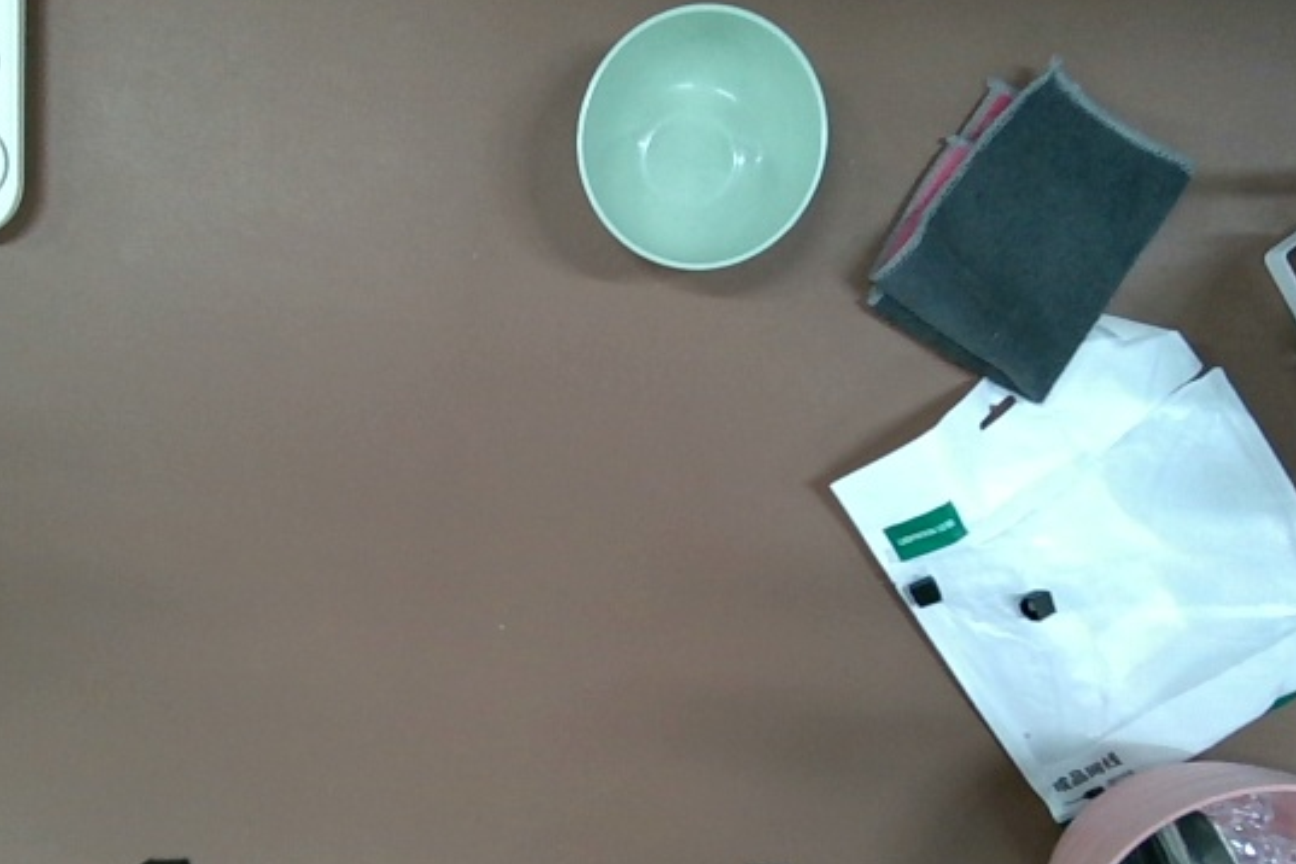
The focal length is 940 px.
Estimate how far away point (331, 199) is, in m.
0.51
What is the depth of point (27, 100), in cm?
50.5
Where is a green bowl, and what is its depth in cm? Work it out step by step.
Pixel: (705, 133)
Opposite edges: (578, 137), (826, 137)
Size in pixels = 826 - 578 = 248 px
True size ~ 12.1 cm
Depth = focal length * true size / size in pixels = 940 * 12.1 / 248 = 45.9 cm
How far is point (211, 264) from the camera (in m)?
0.52
